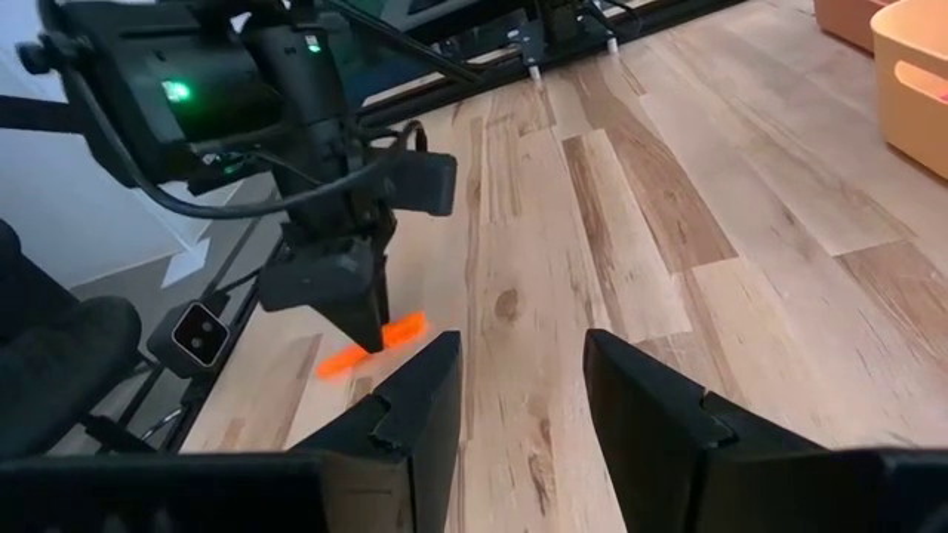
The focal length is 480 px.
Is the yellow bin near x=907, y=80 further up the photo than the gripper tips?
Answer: Yes.
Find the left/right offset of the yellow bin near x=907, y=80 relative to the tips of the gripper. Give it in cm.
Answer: Right by 23.9 cm.
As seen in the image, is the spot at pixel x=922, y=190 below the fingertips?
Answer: No.
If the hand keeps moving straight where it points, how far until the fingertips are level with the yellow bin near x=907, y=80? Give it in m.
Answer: ~0.205 m.
